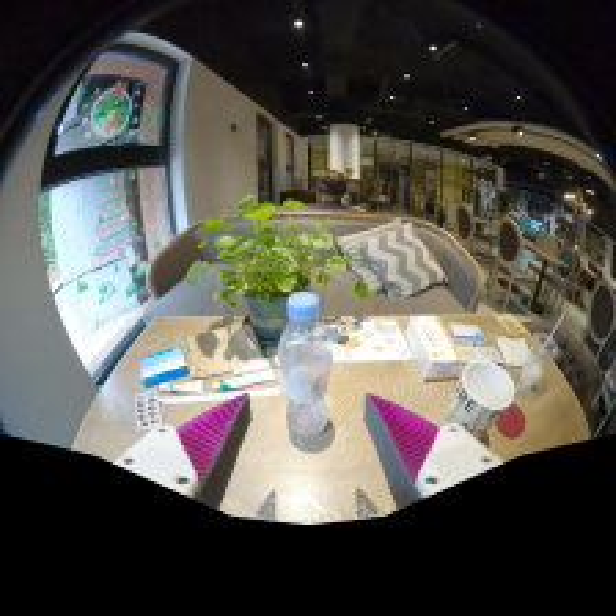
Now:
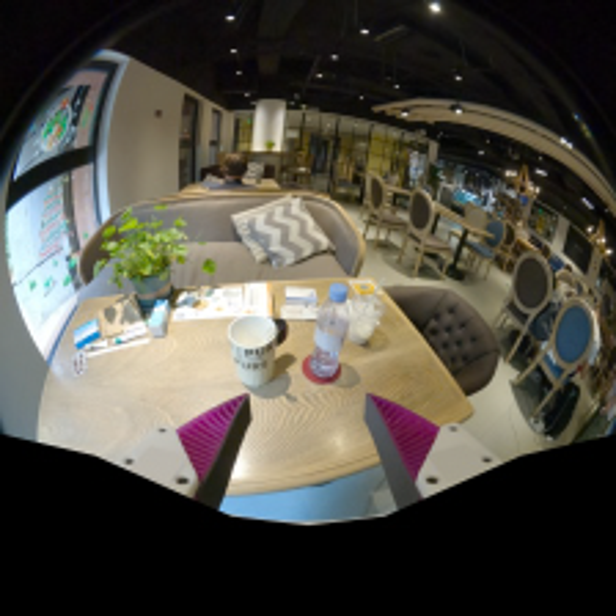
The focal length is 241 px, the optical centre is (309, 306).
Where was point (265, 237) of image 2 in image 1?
[380, 265]
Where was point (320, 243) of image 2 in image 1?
[436, 274]
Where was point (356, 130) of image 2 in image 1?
[427, 157]
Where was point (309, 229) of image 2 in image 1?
[425, 258]
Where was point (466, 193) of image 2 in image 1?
[531, 221]
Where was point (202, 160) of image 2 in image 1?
[280, 185]
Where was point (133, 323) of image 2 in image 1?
[248, 360]
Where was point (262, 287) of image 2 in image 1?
[432, 321]
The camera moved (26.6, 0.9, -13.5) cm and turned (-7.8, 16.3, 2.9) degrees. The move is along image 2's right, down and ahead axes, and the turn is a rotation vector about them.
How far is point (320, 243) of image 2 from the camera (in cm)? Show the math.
Same point in image 1: (436, 274)
Lens distortion: too large to triangulate
Depth by eye ≈ 144.7 cm
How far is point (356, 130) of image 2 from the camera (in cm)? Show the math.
Same point in image 1: (427, 157)
Lens distortion: too large to triangulate
Depth by eye ≈ 502.2 cm
